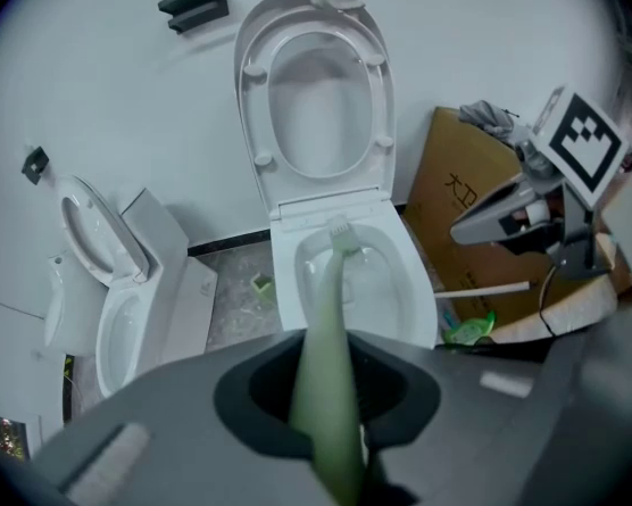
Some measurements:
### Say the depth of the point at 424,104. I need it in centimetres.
49.0 cm

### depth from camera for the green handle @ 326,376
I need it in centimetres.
6.6 cm

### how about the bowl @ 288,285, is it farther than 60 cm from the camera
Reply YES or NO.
NO

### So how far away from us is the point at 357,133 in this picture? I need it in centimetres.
38.3 cm

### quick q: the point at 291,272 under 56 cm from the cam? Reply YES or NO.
YES

